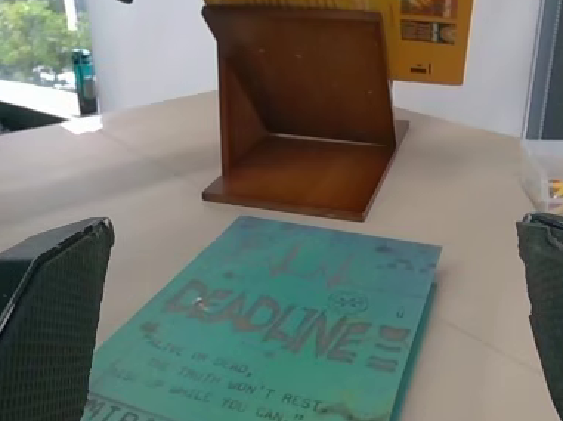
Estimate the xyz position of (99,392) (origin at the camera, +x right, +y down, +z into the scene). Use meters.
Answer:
(-0.091, 0.091, 0.294)

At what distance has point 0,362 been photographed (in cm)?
6.4

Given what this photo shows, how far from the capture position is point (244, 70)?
0.583m

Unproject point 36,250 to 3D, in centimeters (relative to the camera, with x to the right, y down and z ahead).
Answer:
(-3.4, 0.6, 8.1)

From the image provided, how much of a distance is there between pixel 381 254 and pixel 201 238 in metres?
0.168

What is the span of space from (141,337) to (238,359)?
6.0 cm

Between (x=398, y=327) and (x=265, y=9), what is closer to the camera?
(x=398, y=327)

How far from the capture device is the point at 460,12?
0.440 metres

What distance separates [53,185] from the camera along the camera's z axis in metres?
0.618

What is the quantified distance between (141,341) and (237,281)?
0.257ft

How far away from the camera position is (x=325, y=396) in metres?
0.288

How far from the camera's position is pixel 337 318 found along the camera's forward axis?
0.344 m

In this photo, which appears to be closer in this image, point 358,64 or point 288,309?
point 288,309

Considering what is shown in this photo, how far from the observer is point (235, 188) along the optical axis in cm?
57.0

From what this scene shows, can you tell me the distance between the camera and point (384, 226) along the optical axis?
51.5cm

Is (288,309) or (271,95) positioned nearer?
(288,309)

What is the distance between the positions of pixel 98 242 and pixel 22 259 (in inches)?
0.79
